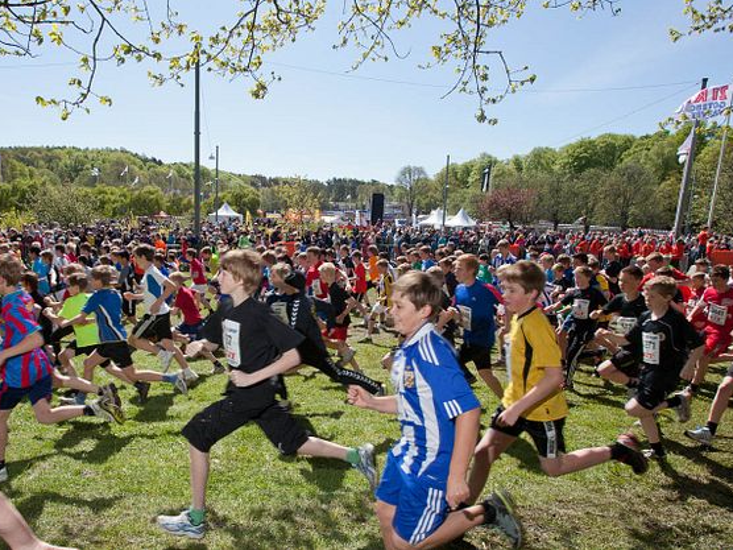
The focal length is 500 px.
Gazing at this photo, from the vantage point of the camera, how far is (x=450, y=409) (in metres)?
2.44

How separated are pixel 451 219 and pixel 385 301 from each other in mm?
27824

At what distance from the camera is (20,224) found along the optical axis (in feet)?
103

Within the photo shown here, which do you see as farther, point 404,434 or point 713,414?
point 713,414

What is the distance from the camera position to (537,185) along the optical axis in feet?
205

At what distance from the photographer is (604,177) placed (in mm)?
58285

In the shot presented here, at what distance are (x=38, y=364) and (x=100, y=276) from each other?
1.63m

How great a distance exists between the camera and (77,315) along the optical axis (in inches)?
230

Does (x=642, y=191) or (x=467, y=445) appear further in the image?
(x=642, y=191)

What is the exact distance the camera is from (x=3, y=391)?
4.21m

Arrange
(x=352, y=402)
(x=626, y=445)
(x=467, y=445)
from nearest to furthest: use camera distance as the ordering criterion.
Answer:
1. (x=467, y=445)
2. (x=352, y=402)
3. (x=626, y=445)

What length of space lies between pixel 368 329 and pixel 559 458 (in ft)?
23.8

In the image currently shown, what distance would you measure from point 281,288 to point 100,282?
2129 mm

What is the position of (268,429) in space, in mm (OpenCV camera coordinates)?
(-721, 1128, 3648)

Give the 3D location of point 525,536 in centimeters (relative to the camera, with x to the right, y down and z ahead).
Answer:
(117, 193, 377)

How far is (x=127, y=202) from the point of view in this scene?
235ft

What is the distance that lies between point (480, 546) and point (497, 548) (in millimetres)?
124

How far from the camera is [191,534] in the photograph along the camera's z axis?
3507 millimetres

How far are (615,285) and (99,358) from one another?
10018 millimetres

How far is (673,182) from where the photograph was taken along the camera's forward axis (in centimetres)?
5761

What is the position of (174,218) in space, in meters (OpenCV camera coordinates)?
(-22.40, -6.60, 57.73)

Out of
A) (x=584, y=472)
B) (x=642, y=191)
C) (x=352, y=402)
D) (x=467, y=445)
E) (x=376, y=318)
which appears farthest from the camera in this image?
(x=642, y=191)
